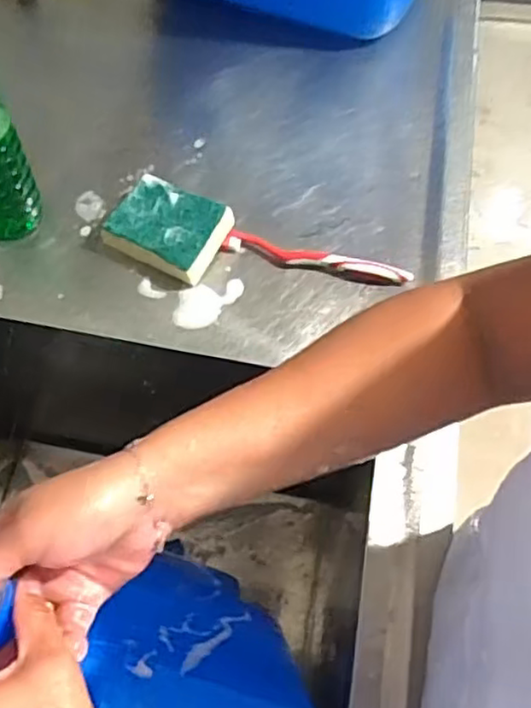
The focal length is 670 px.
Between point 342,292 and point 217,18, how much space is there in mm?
372

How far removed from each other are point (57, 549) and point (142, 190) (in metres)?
0.39

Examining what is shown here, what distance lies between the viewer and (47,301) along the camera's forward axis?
0.59m

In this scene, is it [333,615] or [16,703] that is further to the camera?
[333,615]

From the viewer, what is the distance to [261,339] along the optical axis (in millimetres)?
584

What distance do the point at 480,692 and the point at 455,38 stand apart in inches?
27.16

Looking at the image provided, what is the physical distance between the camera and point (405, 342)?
15.04 inches

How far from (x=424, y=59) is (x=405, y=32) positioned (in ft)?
0.13

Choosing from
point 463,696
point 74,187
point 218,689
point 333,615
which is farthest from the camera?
point 333,615

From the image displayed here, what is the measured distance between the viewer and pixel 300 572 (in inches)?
33.34

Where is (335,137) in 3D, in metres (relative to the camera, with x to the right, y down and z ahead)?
(0.068, -0.224, 0.705)

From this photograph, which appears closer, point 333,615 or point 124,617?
point 124,617

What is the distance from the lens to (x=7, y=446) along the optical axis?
863mm

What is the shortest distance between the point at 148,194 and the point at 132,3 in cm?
30.8

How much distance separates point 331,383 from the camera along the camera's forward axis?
1.228 ft

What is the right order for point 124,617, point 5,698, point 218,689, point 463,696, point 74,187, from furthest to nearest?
1. point 74,187
2. point 124,617
3. point 218,689
4. point 463,696
5. point 5,698

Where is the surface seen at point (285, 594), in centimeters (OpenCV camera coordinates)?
(2.0, 29.7, 82.8)

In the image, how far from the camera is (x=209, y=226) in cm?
59.3

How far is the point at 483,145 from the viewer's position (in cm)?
189.4

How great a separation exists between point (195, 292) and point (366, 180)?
21.2cm

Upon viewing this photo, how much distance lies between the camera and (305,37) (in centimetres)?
76.7

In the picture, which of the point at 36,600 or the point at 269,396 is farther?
the point at 269,396

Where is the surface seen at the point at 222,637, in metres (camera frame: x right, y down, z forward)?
(-0.032, 0.197, 0.460)
